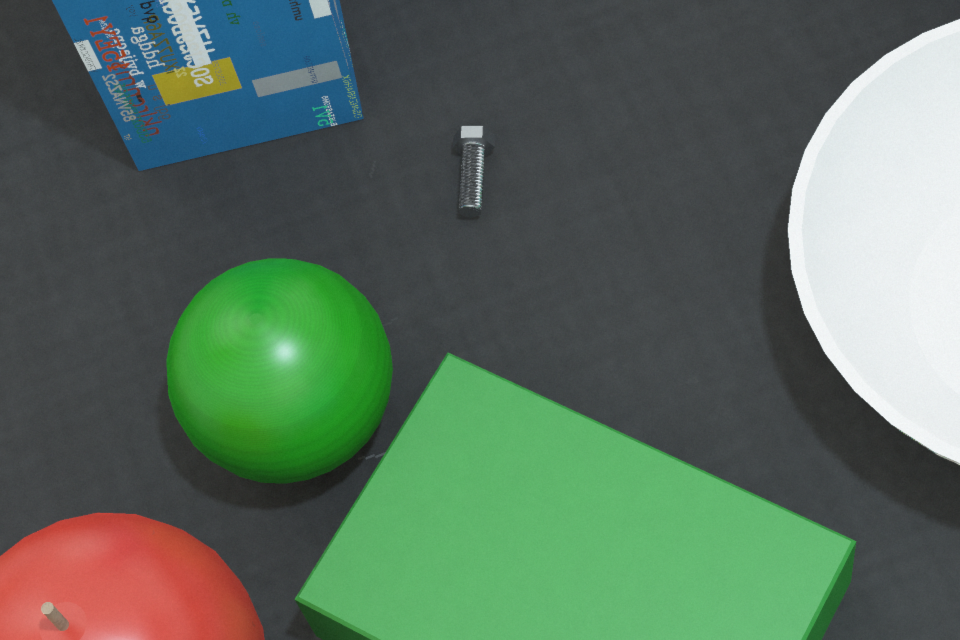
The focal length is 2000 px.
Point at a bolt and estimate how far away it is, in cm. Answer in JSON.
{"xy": [472, 166], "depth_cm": 50.0}
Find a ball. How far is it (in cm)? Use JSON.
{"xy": [279, 370], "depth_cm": 43.3}
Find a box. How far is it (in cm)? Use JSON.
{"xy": [561, 535], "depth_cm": 43.1}
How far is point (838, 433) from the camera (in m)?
0.46
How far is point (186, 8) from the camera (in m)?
0.47
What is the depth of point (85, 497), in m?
0.48
